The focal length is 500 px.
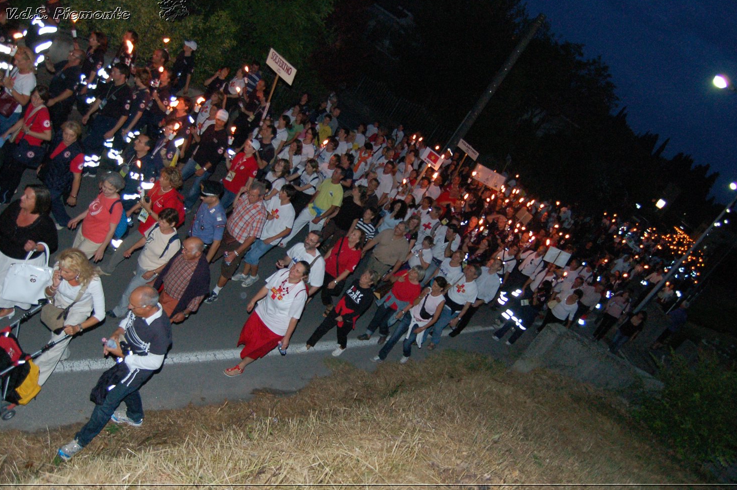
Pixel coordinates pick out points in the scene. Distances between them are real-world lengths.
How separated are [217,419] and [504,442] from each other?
3191 millimetres

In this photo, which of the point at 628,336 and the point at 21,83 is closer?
the point at 21,83

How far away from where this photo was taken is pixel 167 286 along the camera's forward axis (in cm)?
577

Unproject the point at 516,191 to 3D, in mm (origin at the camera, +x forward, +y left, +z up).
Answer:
(22042, -6512, 2345)

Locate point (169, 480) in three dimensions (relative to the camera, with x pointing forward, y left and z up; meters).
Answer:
(3.85, 1.51, -1.79)

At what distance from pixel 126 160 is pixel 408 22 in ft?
112

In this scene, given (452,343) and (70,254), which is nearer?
(70,254)

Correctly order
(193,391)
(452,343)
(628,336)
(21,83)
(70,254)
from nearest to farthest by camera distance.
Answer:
(70,254) → (193,391) → (21,83) → (452,343) → (628,336)

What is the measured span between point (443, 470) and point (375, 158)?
10844 mm

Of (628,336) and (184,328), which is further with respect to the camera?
(628,336)

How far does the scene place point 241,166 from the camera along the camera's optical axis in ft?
28.6

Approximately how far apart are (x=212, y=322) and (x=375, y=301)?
158 inches

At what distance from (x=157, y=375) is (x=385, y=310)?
3.78m

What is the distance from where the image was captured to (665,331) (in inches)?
631

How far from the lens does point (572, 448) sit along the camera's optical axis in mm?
6343

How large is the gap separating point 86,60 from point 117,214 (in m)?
4.40

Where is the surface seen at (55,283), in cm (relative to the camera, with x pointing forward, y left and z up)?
(482, 297, -36)

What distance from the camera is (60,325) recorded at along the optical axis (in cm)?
492

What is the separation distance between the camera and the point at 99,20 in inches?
496

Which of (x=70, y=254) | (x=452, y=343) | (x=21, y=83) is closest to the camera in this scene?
(x=70, y=254)

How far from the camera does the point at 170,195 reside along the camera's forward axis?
21.2 ft

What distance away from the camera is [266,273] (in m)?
9.19

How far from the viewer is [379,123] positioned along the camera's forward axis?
2328 cm
